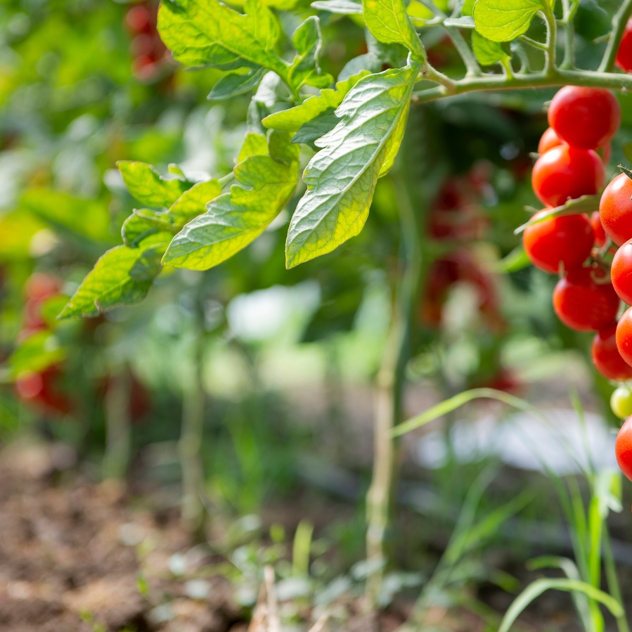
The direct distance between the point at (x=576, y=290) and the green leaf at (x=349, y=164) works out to 0.116 m.
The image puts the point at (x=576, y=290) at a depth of 0.403 m.
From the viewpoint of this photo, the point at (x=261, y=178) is 0.379 m away.
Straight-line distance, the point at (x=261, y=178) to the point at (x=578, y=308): 0.137 m.
